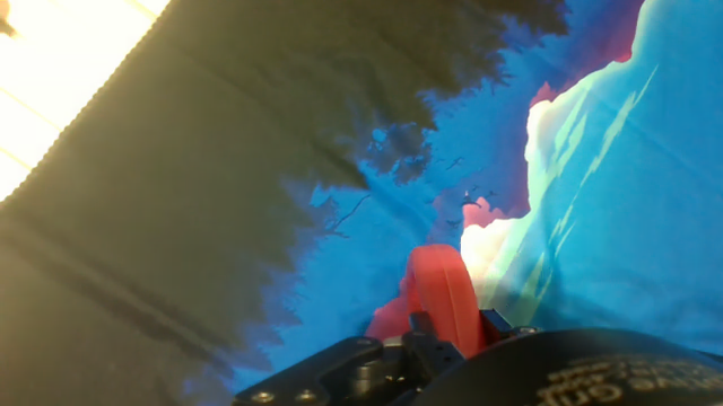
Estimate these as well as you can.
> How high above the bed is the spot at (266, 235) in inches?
0.0 inches
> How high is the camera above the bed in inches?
19.3 inches
